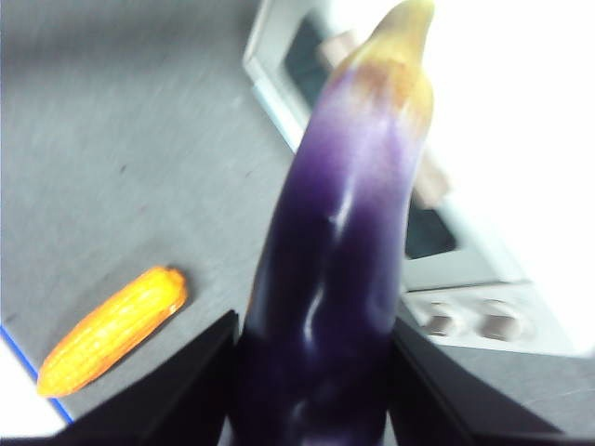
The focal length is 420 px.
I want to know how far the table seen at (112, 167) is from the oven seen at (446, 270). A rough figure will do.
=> about 320mm
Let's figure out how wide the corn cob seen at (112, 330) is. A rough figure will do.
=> about 46mm
